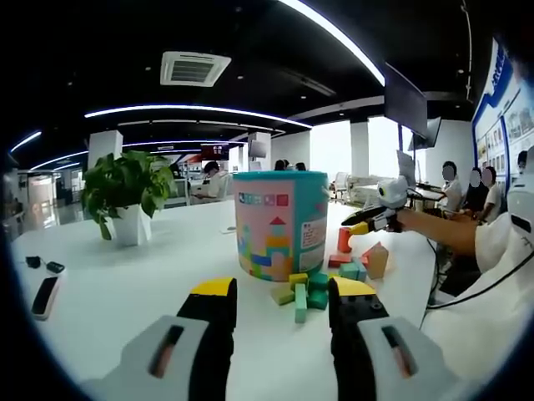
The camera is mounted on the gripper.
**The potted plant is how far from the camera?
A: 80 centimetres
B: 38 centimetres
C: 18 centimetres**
B

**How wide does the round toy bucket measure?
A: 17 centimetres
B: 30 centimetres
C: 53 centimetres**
A

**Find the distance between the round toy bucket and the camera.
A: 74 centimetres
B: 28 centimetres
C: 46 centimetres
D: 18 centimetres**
B

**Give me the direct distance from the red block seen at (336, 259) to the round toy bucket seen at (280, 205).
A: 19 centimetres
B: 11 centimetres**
A

